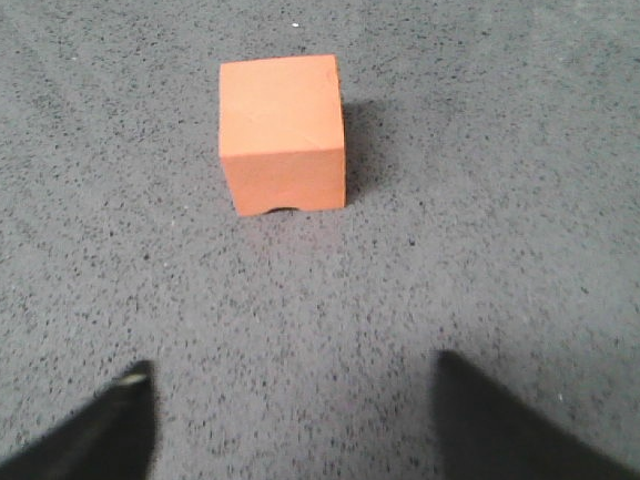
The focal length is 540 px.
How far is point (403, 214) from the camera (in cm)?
31.3
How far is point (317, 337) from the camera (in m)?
0.284
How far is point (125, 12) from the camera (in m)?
0.399
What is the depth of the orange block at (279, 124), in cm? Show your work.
Real size ≈ 7.8 cm
Edges: (275, 59), (286, 206)
Apparent size = sqrt((286 - 275)^2 + (206 - 59)^2) = 147 px
Distance from the camera = focal length * real size / apparent size = 540 * 7.8 / 147 = 28.7 cm
